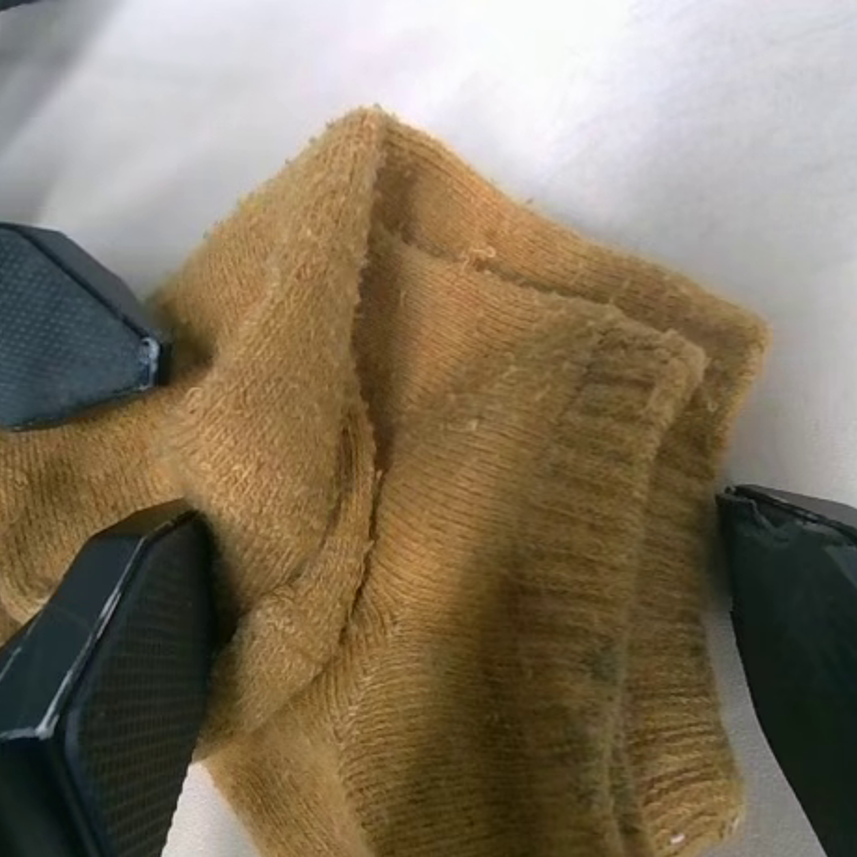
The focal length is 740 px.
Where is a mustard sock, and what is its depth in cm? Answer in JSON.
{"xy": [435, 543], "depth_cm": 8.5}
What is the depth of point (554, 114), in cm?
12.6
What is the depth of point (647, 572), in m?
0.087
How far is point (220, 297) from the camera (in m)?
0.104
